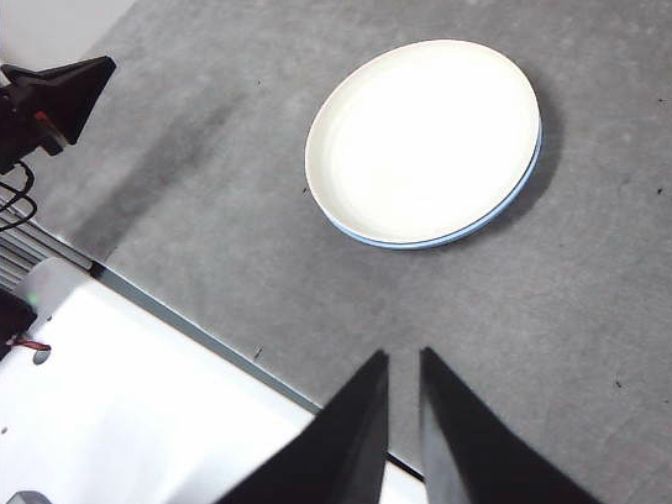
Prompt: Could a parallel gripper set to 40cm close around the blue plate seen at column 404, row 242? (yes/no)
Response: Yes

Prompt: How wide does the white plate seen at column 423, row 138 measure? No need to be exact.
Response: 20cm

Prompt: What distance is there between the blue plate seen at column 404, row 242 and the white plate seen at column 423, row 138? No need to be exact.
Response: 12cm

